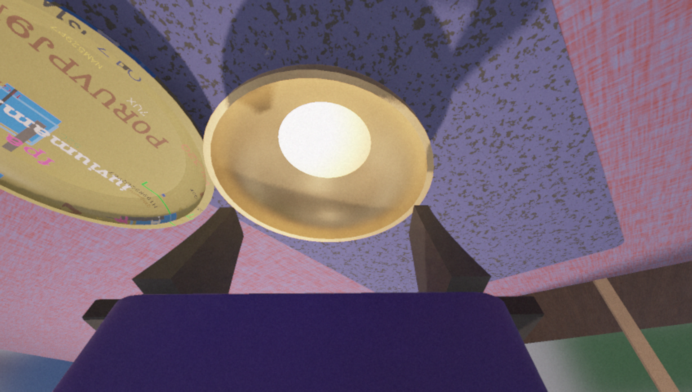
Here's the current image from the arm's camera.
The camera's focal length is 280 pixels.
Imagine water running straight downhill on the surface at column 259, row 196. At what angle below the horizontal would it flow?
57°.
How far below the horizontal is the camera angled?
42°.
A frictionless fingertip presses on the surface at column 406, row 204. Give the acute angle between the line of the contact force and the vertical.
79°.
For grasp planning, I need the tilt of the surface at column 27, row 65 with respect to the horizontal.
0°.
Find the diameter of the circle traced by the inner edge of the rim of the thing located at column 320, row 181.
3.9 inches.
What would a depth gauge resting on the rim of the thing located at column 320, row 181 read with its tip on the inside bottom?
1.1 inches.
